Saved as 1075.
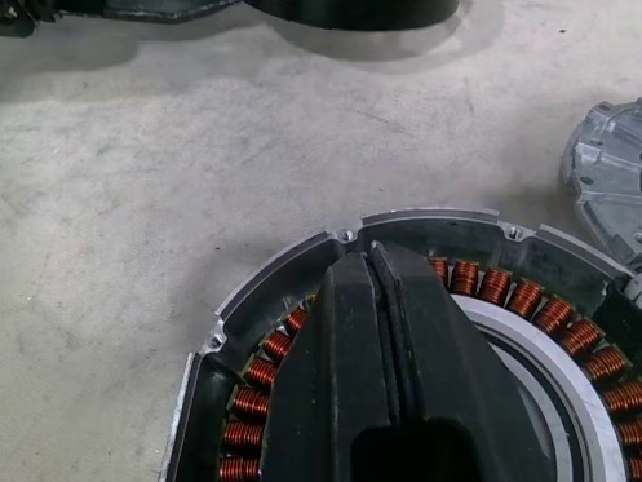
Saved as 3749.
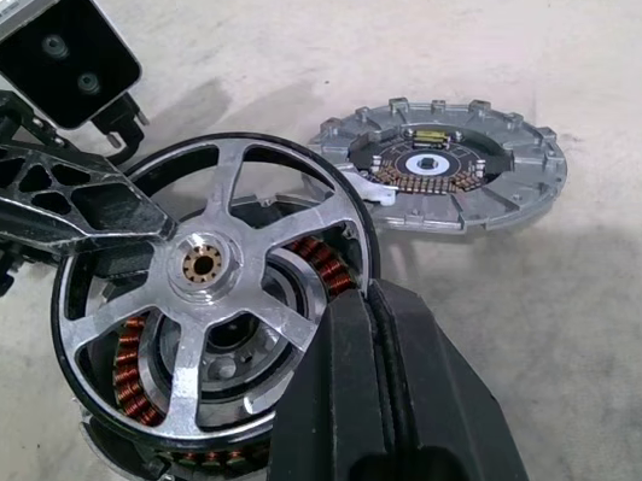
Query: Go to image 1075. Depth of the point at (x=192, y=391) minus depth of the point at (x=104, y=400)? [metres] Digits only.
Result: -0.030
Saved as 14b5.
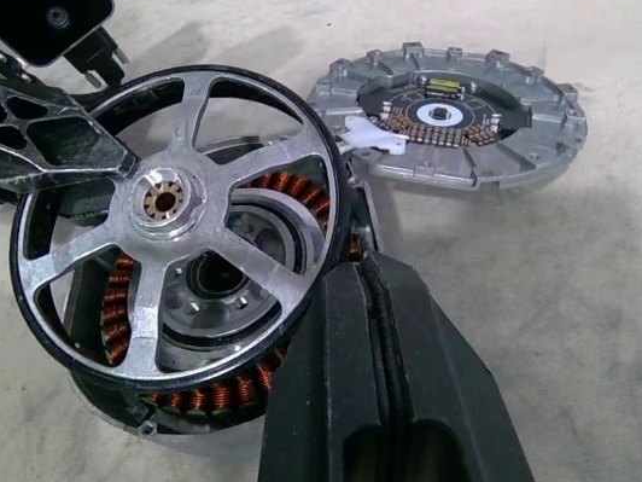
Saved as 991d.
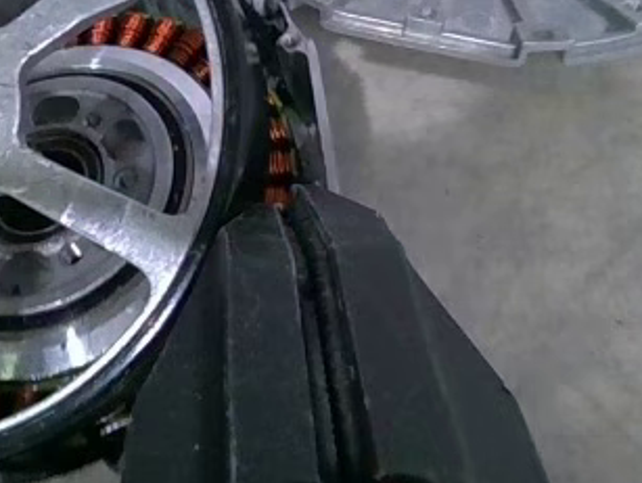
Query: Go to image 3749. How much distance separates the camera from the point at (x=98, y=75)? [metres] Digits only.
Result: 0.187
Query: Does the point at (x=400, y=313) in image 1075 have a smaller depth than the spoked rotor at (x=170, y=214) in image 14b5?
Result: Yes.
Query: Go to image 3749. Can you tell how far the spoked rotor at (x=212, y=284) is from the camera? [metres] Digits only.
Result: 0.111
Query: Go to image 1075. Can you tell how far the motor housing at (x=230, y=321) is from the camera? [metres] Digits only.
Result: 0.105
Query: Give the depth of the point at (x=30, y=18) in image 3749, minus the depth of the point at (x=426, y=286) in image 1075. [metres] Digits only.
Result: 0.084
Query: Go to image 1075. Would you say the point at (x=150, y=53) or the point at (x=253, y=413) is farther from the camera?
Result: point at (x=150, y=53)
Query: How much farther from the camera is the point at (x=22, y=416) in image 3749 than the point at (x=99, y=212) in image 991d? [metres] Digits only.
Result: 0.078
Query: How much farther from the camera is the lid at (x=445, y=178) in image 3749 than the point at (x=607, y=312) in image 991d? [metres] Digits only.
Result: 0.038
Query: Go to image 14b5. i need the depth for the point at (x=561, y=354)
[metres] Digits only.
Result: 0.123
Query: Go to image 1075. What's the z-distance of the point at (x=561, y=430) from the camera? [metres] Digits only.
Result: 0.087
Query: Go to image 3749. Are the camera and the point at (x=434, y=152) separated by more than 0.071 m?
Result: Yes.
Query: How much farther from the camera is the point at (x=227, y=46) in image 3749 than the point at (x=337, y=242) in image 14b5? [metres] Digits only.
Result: 0.195
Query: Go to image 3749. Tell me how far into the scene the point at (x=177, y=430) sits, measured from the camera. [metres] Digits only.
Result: 0.102
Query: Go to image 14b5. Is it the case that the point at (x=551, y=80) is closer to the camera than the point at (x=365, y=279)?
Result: No.
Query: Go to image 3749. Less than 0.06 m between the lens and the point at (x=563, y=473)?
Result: No.
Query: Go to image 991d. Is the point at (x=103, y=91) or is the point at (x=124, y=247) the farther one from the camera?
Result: point at (x=103, y=91)
